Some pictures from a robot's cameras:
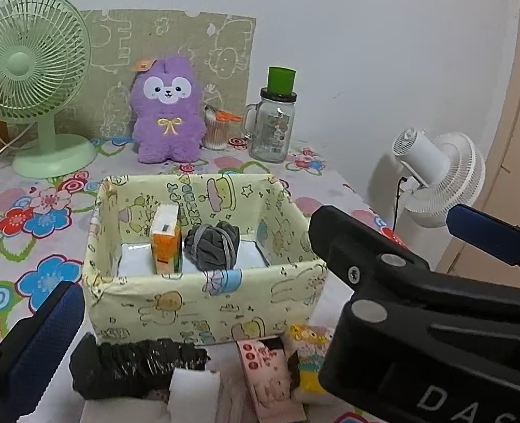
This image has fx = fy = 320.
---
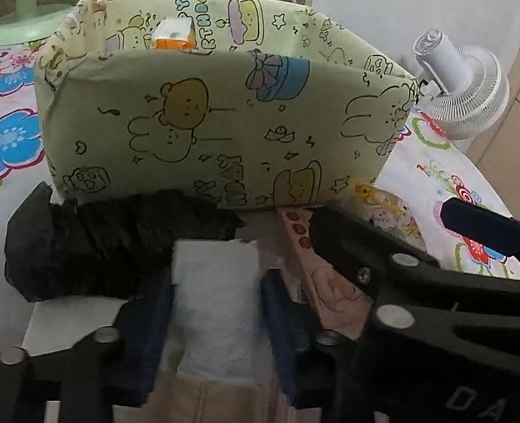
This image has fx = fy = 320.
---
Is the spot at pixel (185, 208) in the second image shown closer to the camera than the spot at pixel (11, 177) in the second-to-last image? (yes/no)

Yes.

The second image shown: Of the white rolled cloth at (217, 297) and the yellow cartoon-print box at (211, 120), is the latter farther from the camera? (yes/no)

Yes.

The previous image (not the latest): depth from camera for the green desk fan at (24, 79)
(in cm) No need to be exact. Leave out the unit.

33

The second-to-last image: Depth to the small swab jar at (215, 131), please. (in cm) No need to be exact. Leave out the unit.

63

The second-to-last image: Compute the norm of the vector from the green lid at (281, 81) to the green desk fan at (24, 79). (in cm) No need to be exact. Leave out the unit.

44

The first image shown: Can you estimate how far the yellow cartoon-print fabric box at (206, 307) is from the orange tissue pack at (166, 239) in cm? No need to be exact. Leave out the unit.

8

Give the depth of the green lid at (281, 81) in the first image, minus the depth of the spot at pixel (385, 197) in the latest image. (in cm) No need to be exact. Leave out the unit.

37

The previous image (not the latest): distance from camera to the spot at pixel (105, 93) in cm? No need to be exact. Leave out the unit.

58

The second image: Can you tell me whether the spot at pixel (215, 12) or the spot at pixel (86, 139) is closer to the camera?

spot at pixel (86, 139)

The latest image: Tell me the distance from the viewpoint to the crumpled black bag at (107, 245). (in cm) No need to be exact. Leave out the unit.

12

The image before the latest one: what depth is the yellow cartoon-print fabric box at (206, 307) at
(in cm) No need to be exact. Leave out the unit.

23

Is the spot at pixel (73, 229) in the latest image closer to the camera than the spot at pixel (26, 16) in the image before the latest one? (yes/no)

Yes.

